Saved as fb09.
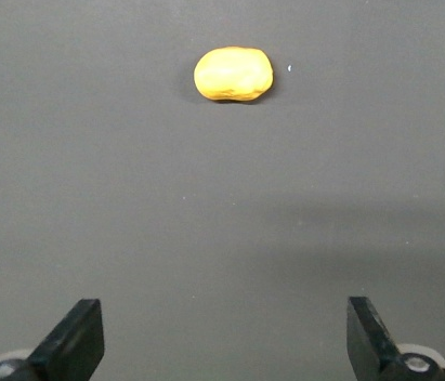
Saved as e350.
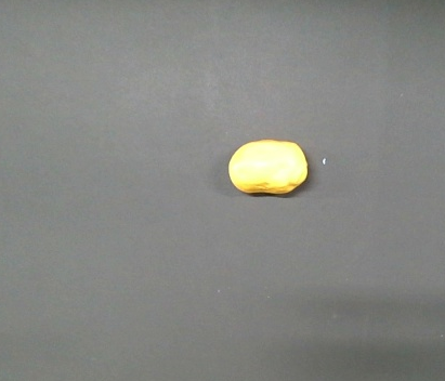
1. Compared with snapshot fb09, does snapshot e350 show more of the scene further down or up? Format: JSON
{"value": "up"}
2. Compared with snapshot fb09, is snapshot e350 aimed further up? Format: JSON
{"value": "yes"}
